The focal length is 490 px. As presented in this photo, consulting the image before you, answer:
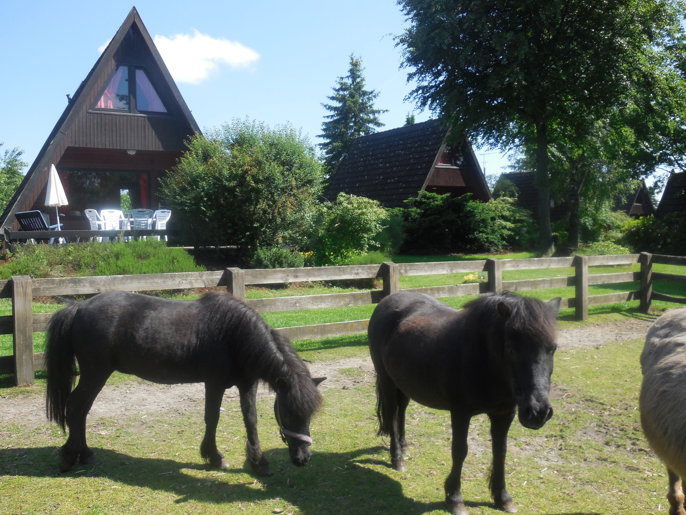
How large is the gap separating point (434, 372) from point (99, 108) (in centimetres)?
1532

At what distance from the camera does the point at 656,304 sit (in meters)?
11.2

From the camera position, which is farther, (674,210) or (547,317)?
(674,210)

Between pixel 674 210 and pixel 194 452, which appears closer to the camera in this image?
pixel 194 452

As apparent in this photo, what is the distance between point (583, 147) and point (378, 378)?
862 inches

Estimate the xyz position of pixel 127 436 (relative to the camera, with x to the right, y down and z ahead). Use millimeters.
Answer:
(-1887, 1570, 4336)

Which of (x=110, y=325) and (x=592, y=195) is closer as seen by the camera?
(x=110, y=325)

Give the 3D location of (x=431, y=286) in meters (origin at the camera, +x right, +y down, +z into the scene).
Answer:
(1.44, 0.48, 8.02)

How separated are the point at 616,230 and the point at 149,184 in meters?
21.8

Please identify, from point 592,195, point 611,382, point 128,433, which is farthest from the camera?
point 592,195

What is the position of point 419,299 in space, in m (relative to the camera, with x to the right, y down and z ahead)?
(0.64, 0.36, 4.20)

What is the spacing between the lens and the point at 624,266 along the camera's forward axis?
18.5m

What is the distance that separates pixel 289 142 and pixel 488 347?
37.5ft

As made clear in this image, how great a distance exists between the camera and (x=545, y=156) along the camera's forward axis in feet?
66.4

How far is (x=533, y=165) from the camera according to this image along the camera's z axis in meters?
27.5

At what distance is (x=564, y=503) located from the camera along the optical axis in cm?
336

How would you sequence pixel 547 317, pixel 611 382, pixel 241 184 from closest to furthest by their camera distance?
1. pixel 547 317
2. pixel 611 382
3. pixel 241 184

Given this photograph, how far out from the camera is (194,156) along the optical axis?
13711mm

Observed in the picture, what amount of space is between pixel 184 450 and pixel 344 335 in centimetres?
435

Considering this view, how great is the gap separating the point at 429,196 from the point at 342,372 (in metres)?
15.7

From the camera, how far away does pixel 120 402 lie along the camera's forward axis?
5137mm

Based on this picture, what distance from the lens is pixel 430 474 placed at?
3.76m

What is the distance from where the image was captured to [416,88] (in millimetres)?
20281
